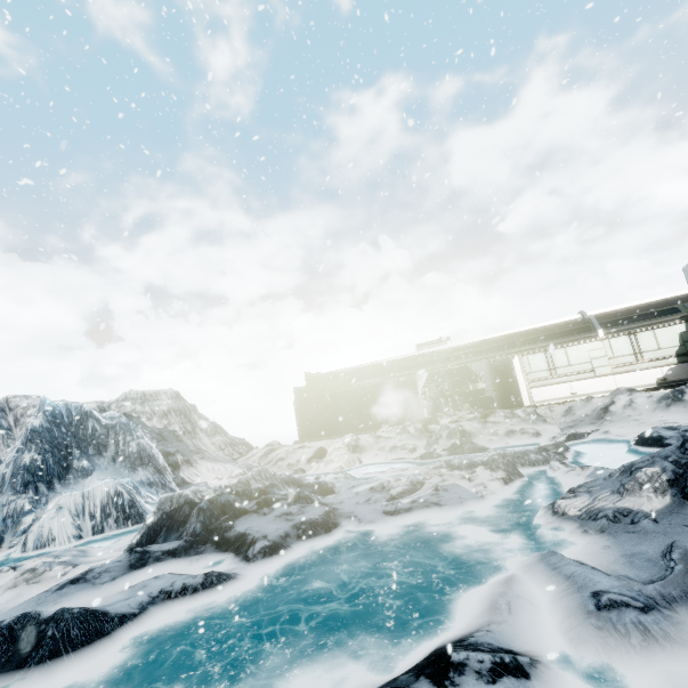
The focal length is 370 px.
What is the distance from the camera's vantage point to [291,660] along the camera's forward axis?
379cm

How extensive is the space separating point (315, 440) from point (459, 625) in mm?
19913

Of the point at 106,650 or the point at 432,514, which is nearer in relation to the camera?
the point at 106,650

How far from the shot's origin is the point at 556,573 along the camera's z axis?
4.06 m

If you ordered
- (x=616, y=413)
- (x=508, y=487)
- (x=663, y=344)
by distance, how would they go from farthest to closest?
(x=663, y=344) > (x=616, y=413) > (x=508, y=487)

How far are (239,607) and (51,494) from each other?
11778mm

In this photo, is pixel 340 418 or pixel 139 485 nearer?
pixel 139 485

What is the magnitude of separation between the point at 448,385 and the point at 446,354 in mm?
5375

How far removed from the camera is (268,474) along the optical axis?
967 centimetres

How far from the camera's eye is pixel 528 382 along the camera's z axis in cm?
1924

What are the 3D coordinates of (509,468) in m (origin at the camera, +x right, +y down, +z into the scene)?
(4.01, 3.05, 8.84)

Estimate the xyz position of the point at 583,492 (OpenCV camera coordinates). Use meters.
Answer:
(4.16, 2.60, 6.34)

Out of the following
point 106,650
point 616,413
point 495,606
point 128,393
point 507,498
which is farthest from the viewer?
point 128,393

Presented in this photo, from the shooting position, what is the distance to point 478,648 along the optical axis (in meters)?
2.86

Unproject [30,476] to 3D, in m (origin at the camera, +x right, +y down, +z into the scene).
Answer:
(-11.27, 4.81, 12.89)

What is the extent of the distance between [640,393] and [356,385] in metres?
14.2

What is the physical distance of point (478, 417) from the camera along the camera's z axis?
18.0 m

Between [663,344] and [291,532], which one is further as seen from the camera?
[663,344]

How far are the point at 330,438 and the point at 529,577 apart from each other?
747 inches

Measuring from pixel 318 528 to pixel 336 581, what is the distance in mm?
1436

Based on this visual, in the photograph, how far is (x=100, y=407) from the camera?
20.4 m

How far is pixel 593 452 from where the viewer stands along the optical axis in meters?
11.7

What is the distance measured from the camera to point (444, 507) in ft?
24.0
